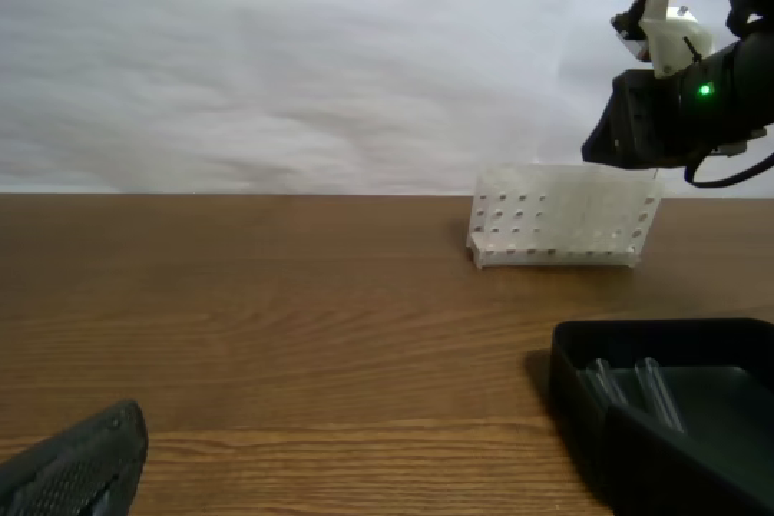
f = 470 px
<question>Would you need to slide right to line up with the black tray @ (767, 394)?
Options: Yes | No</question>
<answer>Yes</answer>
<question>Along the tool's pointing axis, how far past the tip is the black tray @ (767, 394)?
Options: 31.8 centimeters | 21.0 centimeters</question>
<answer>21.0 centimeters</answer>
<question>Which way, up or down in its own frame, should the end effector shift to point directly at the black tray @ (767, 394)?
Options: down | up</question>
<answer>down</answer>
